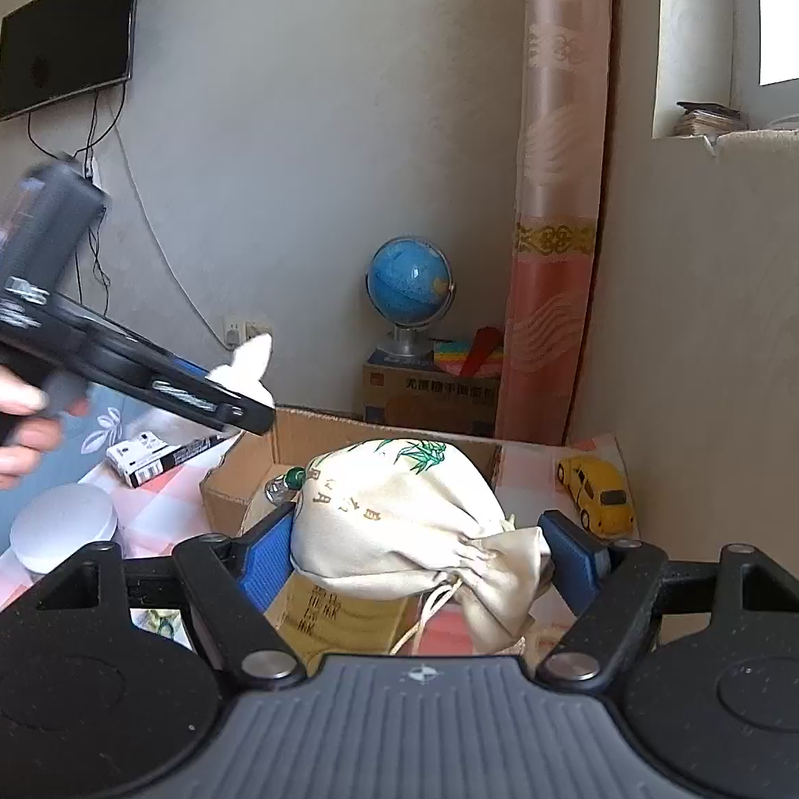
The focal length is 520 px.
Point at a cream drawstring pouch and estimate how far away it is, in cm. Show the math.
Pixel: (391, 519)
Endpoints: (374, 599), (479, 472)
Span in pixels = √((479 - 374)² + (599 - 472)²) = 165 px
True span ≈ 4.3 cm
Depth = focal length · true span / span in pixels = 520 · 4.3 / 165 = 13.6 cm
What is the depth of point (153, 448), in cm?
50.6
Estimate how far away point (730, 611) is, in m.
0.06
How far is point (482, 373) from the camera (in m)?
1.16
